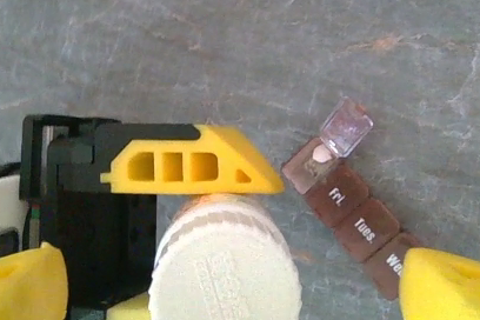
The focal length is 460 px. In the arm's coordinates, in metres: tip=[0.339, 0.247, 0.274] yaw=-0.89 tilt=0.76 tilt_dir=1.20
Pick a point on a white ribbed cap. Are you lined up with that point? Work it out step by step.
White ribbed cap: at (225, 286)
Spot straight below the gripper: (283, 251)
Gap right in the image ≈ -0.015 m
Gap up in the image ≈ -0.009 m
Image right, in the arm's axes = (cos(yaw), sin(yaw)) = (cos(-0.89), sin(-0.89)) = (0.629, -0.777)
Image up, in the arm's axes = (-sin(yaw), cos(yaw)) = (0.777, 0.629)
Move = gap right * image right + gap up * image up = -0.015 * (0.629, -0.777) + (-0.009) * (0.777, 0.629) = (-0.016, 0.006) m
Target = tip + move = (0.339, 0.247) + (-0.016, 0.006) = (0.323, 0.253) m
Distance to move = sqrt((-0.016)^2 + 0.006^2) = 0.017 m
Lined up (within 0.02 m)? 0.017 < 0.02, so yes
